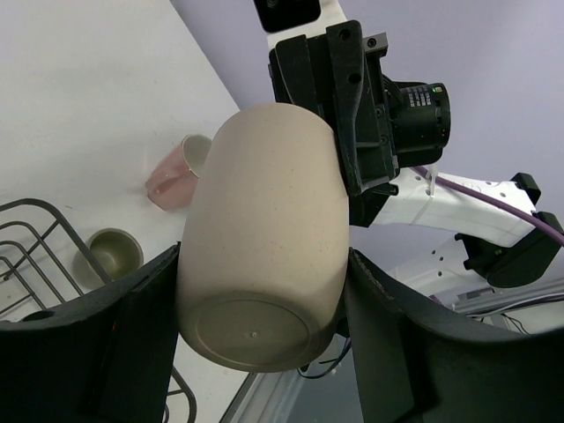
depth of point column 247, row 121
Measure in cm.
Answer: The depth is 15.4 centimetres.
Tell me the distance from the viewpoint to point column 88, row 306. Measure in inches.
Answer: I'd say 3.2 inches.
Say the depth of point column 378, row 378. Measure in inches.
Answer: Roughly 3.6 inches from the viewpoint.
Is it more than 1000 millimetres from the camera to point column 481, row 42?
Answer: Nope.
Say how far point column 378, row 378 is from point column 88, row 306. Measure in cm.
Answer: The distance is about 7.6 centimetres.
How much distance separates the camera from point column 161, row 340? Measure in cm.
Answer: Roughly 10.9 centimetres from the viewpoint.
